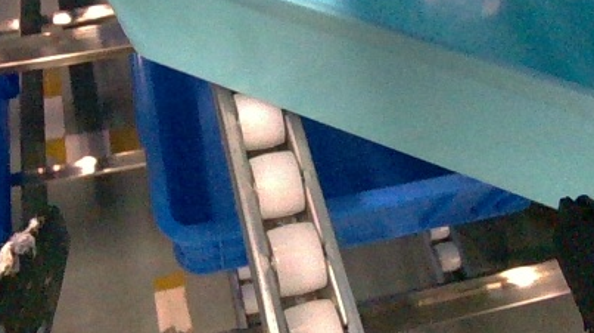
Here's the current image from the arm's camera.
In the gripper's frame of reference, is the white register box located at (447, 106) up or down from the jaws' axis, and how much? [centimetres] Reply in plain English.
I'd need a view that shows the white register box, and this one doesn't.
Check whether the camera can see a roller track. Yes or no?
yes
